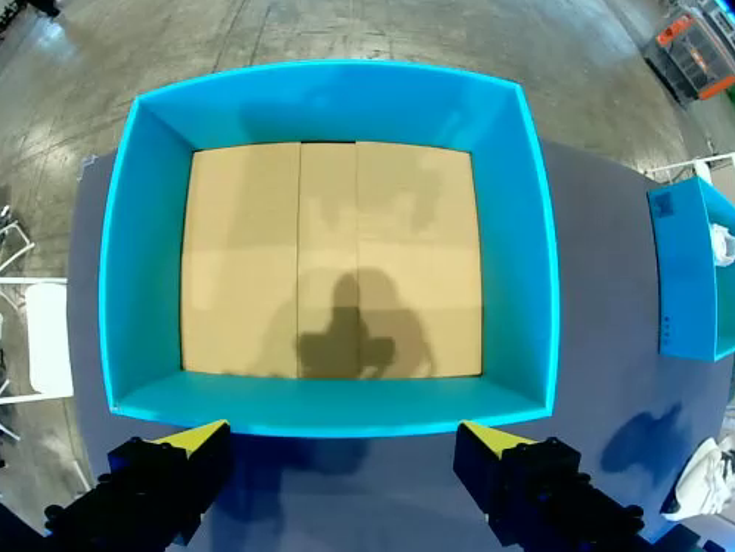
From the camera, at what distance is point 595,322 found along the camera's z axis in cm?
36.6

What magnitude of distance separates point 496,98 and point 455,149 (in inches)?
4.46

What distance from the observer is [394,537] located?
1.028ft

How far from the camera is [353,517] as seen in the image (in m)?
0.31

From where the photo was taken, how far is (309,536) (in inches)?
12.01

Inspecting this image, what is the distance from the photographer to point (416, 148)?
1.182ft

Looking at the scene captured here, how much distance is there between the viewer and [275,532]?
11.88 inches

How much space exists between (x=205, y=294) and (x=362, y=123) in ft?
0.86

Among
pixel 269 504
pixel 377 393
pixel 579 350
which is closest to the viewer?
pixel 377 393

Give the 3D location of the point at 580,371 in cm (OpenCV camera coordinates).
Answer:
(31.0, 12.6, 35.7)

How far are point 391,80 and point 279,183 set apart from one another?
175 mm

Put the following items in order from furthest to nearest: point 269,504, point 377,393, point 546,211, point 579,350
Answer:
point 579,350 > point 269,504 > point 377,393 > point 546,211

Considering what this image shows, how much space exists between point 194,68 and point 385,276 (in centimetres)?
155.4

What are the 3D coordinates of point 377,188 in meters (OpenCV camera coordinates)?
(0.012, -0.102, 0.352)

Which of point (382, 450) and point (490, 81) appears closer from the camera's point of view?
point (490, 81)

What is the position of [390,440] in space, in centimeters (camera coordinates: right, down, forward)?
(2.9, 19.1, 32.8)

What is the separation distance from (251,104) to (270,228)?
0.14 m

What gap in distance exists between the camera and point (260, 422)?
19.4cm

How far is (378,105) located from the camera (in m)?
0.28

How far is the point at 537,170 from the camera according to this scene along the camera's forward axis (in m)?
0.23

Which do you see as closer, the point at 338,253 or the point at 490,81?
the point at 490,81

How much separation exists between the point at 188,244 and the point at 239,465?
28.2 centimetres

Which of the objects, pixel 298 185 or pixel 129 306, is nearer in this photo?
pixel 129 306
